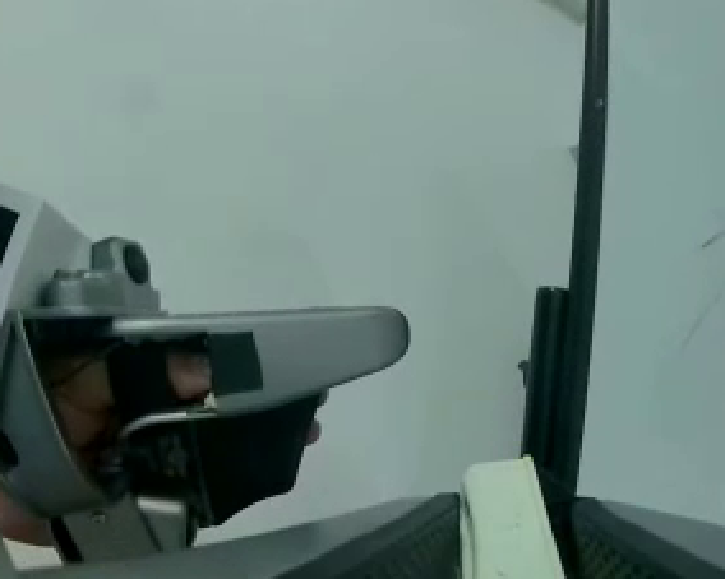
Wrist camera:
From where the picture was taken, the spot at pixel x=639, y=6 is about 15.8 cm away.
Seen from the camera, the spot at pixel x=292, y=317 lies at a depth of 14.0 cm.
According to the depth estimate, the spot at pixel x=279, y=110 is 80.6 cm from the camera.
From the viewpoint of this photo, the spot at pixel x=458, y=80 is 87.4 cm away.
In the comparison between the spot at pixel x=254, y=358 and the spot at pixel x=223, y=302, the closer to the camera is the spot at pixel x=254, y=358.
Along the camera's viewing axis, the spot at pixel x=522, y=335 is 86.7 cm out.
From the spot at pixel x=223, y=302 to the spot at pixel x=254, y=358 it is 67.5 cm.
